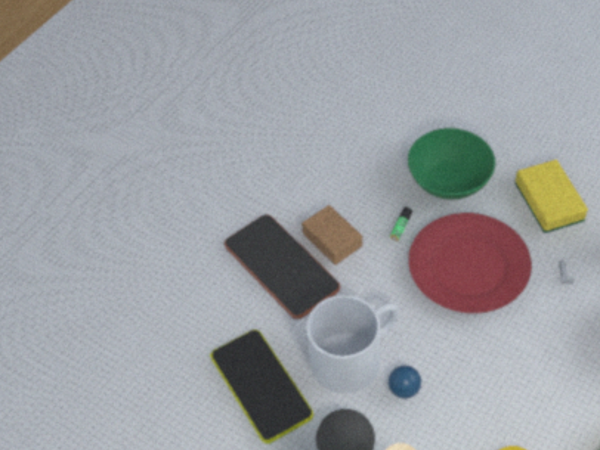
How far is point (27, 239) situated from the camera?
1333 millimetres

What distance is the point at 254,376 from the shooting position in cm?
117.9

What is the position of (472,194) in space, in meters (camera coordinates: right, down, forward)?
(0.227, -0.041, 1.294)

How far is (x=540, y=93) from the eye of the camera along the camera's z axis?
144.4 centimetres

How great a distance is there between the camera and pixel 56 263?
1.31 metres

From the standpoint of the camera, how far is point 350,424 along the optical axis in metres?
1.07

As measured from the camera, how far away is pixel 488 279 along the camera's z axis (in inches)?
49.13

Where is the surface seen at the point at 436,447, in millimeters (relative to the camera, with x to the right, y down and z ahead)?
(156, 255, 1118)

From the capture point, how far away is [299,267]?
1.27 meters

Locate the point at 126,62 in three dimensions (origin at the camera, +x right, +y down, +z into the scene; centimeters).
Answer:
(-26.2, -24.6, 152.8)

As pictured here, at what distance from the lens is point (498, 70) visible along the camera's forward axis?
1478mm

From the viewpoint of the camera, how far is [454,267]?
4.140 ft
